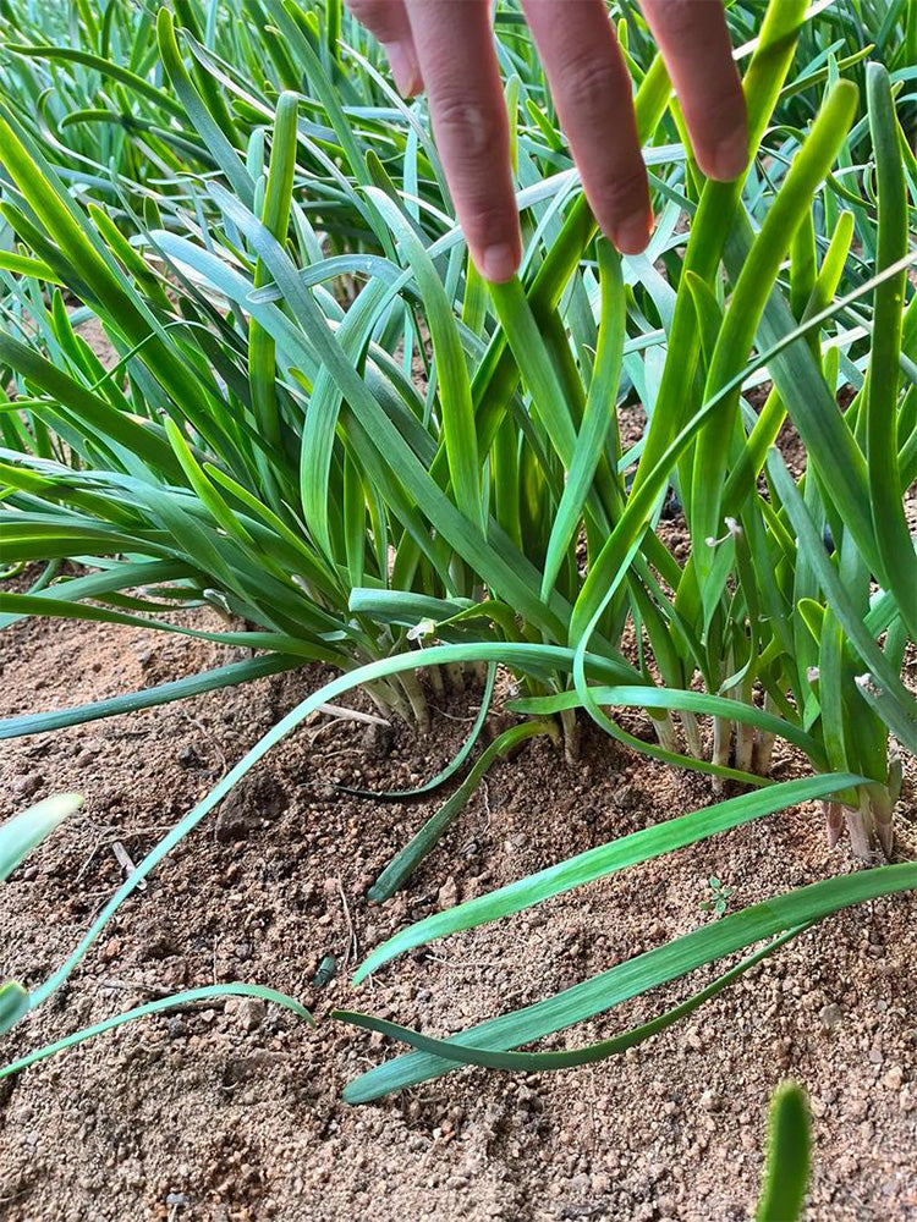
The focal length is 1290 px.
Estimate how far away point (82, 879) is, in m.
0.48
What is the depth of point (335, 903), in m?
0.46
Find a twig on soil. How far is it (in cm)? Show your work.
Location: (350, 930)
Edge pixels: (339, 878), (346, 969)
Apparent size = √((346 - 339)² + (969 - 878)²) = 91 px
Actual size ≈ 3.2 cm
Distance from the camera = focal length · actual size / apparent size = 1290 · 3.2 / 91 = 45.4 cm
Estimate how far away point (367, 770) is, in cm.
50.8
